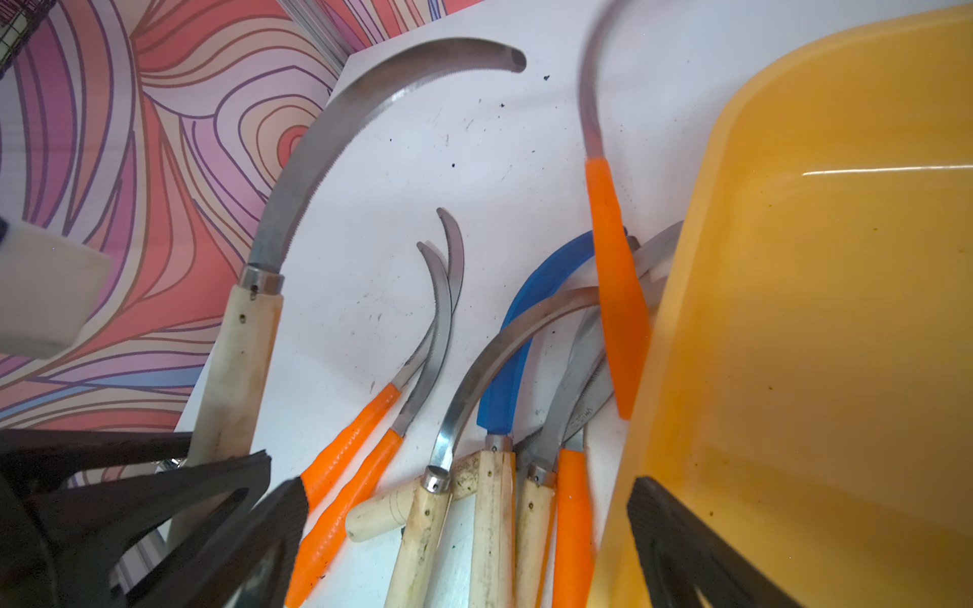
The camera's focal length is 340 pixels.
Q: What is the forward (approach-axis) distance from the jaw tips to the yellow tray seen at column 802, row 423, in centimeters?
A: 5.9 cm.
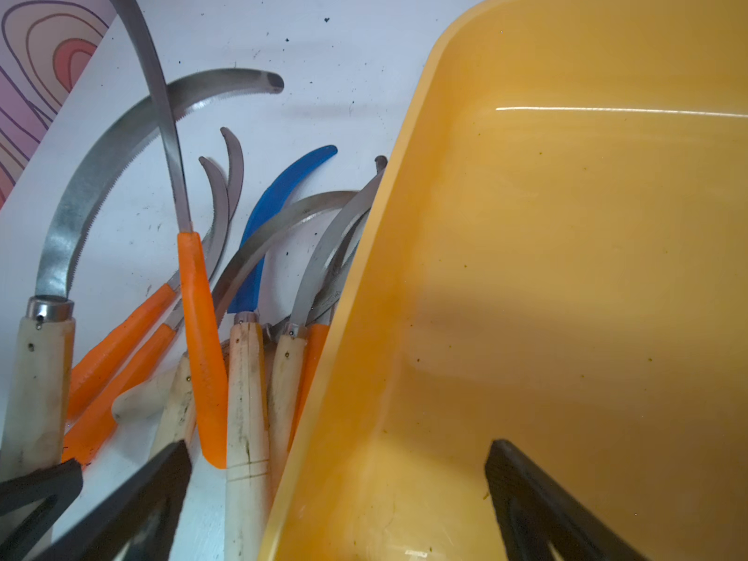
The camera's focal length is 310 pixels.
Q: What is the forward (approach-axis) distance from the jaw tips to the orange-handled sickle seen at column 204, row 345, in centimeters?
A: 8.1 cm.
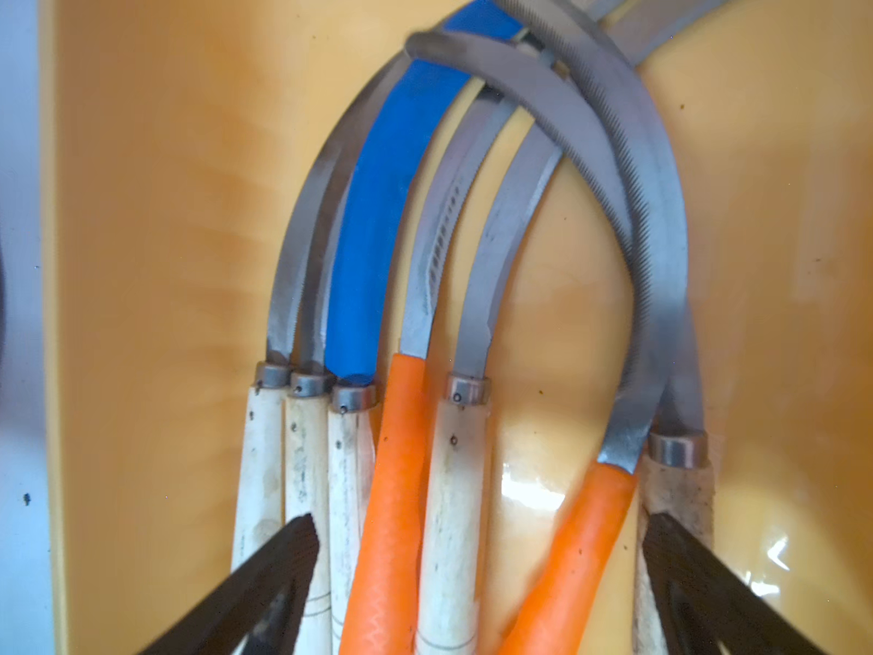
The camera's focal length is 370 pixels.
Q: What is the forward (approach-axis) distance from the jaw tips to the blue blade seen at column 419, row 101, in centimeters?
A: 9.4 cm.
